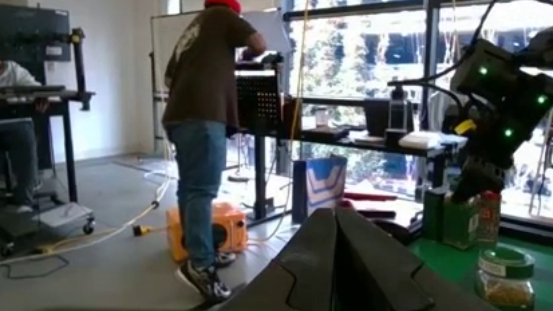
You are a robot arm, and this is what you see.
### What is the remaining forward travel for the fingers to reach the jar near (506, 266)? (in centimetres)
21.7 centimetres forward.

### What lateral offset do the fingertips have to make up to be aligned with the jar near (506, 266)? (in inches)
Something like 6.7 inches to the right.

